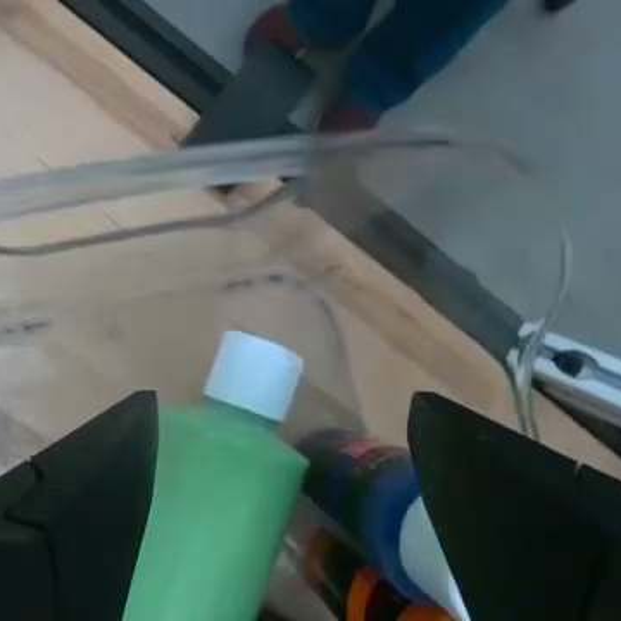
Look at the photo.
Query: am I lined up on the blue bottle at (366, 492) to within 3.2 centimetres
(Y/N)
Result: N
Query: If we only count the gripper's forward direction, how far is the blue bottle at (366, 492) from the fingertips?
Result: 3.3 centimetres
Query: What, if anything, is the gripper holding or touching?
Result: Nothing clearly; bottles are between its fingers
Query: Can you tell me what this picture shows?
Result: A dark two-fingered gripper is above a clear plastic container with several bottles in it on a light wooden surface, with a person's legs in the background.
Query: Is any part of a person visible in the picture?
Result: Yes, someone's legs and feet can be seen near the top.
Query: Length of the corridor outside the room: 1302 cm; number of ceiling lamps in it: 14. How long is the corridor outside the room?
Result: The corridor is 1302 cm long.
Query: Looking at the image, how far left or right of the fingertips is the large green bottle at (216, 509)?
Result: Left 1.8 centimetres
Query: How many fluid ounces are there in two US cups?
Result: 16 fluid ounces
